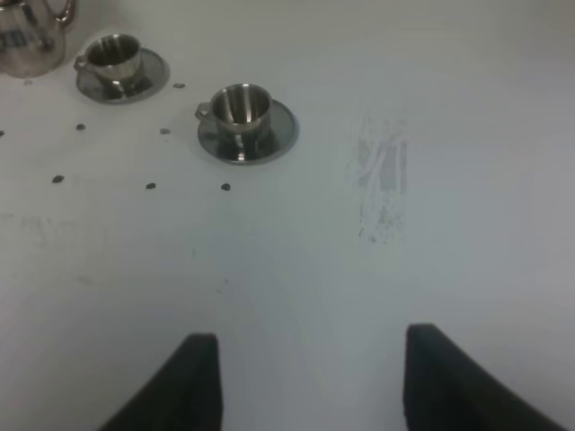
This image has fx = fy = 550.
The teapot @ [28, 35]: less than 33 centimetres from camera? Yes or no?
No.

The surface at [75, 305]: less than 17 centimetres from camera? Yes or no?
No.

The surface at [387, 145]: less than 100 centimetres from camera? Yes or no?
Yes.

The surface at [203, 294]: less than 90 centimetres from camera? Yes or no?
Yes.

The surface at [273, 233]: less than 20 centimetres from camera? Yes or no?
No.

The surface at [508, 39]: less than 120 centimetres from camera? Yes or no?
Yes.

